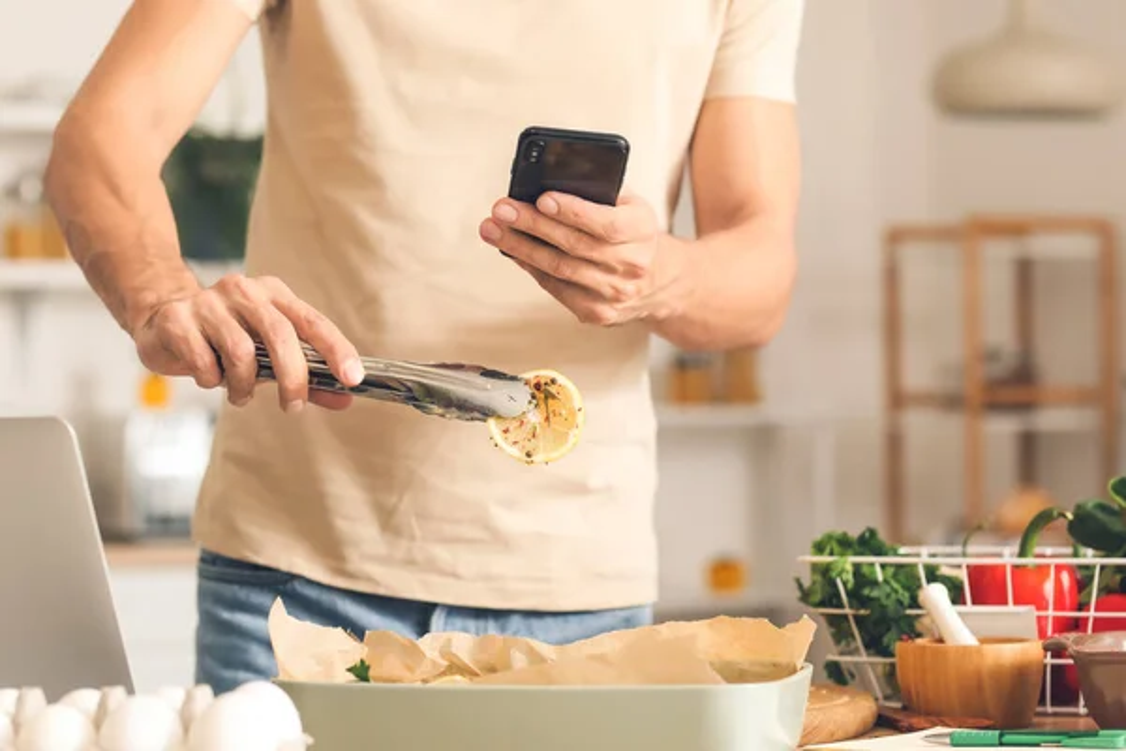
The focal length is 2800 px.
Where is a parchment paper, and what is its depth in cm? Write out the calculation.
Position in the image: (543, 659)
Edges: (276, 656), (806, 652)
Span in pixels = √((806 − 276)² + (656 − 652)²) = 530 px
Physical span ≈ 28.8 cm
Distance = focal length × physical span ÷ span in pixels = 2800 × 28.8 ÷ 530 = 152.2 cm
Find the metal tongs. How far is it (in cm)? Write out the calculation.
Position in the image: (421, 385)
Edges: (258, 363), (533, 400)
Span in pixels = √((533 − 258)² + (400 − 363)²) = 277 px
Physical span ≈ 16.4 cm
Distance = focal length × physical span ÷ span in pixels = 2800 × 16.4 ÷ 277 = 165.8 cm
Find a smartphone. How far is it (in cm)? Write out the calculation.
Position in the image: (569, 164)
Edges: (513, 166), (627, 162)
Span in pixels = √((627 − 513)² + (166 − 162)²) = 114 px
Physical span ≈ 7.0 cm
Distance = focal length × physical span ÷ span in pixels = 2800 × 7.0 ÷ 114 = 171.9 cm
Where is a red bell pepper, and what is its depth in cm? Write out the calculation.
Position in the image: (1034, 596)
Edges: (1021, 536), (1076, 699)
Span in pixels = √((1076 − 1021)² + (699 − 536)²) = 172 px
Physical span ≈ 11.1 cm
Distance = focal length × physical span ÷ span in pixels = 2800 × 11.1 ÷ 172 = 180.7 cm
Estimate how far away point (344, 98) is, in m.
2.051
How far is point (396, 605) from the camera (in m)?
2.020
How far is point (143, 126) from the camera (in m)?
1.984
